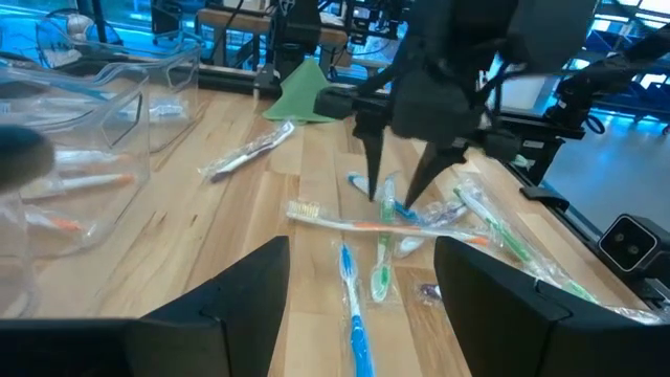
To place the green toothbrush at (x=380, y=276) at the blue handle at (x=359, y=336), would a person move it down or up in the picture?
Down
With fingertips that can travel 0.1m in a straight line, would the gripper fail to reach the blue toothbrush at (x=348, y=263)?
Yes
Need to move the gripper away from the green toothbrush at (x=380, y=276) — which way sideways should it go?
Left
